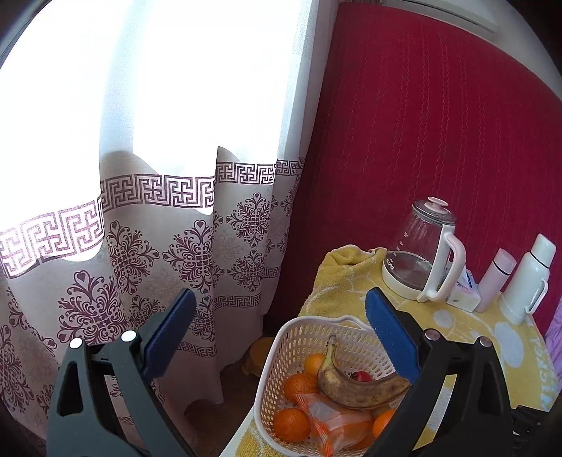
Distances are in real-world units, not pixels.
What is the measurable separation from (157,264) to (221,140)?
0.969 ft

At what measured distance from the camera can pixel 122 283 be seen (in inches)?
11.86

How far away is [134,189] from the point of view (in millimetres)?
282

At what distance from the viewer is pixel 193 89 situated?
247mm

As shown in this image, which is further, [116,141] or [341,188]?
[341,188]

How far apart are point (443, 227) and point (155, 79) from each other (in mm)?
538

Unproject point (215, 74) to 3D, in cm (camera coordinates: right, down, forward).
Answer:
(-9.5, -23.3, 25.1)

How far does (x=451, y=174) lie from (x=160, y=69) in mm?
967

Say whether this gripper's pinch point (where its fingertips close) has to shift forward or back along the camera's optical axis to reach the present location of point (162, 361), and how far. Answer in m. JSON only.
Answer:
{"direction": "back", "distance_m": 0.064}

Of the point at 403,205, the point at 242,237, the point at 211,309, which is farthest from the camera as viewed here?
the point at 403,205

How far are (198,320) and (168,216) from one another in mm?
234

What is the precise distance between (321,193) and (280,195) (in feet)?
0.867

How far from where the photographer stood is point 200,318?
0.409 metres

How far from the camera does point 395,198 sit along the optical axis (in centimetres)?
76.1

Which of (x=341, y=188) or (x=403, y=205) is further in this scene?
(x=341, y=188)

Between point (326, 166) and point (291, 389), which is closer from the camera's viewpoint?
point (291, 389)

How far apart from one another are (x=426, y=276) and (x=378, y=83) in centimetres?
81.7

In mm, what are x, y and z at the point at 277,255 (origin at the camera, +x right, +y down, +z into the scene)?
(-5, 93, 804)

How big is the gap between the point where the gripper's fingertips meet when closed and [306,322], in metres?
0.125

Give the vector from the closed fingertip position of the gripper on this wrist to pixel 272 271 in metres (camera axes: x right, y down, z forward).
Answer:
(-0.022, 0.125, 0.691)

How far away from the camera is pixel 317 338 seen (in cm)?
23.4

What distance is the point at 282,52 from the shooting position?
447mm

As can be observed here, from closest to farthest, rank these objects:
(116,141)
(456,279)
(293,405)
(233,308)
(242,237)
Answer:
(293,405) < (116,141) < (456,279) < (242,237) < (233,308)

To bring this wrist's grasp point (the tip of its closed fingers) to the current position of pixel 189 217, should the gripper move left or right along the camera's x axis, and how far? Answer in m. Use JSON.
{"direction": "left", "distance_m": 0.141}

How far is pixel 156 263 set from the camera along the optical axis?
1.143 feet

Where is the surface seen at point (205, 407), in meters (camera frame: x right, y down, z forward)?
(-0.304, 0.734, 0.632)

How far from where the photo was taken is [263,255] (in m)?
0.615
